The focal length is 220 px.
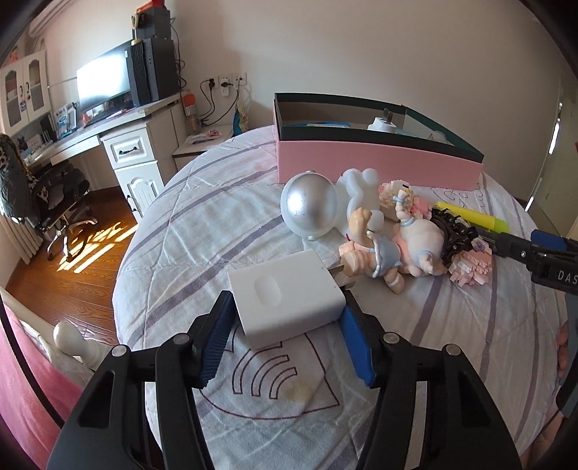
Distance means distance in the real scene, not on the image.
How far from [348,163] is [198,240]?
15.7 centimetres

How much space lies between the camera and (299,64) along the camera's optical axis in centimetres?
101.0

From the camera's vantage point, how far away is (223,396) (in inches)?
3.32

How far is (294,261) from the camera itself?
11.6 cm

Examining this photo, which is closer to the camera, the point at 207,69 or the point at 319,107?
the point at 319,107

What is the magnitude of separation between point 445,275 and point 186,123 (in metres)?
1.387

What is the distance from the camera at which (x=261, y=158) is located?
26.0cm

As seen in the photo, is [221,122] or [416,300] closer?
[416,300]

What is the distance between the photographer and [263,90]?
112.6 centimetres

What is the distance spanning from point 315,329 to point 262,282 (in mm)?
39

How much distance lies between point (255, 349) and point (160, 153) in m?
1.080

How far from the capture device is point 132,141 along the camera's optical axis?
0.772m

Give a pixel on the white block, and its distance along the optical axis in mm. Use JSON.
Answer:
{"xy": [285, 296], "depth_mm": 101}

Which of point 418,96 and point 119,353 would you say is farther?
point 418,96

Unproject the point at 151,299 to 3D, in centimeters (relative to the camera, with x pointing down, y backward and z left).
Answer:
(4.0, -12.1, 8.5)

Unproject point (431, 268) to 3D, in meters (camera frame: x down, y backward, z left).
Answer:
(0.018, -0.110, -0.088)

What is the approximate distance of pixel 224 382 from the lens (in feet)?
0.293

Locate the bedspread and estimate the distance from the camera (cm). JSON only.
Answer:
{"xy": [202, 231], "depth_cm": 16.4}

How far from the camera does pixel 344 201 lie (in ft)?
0.461
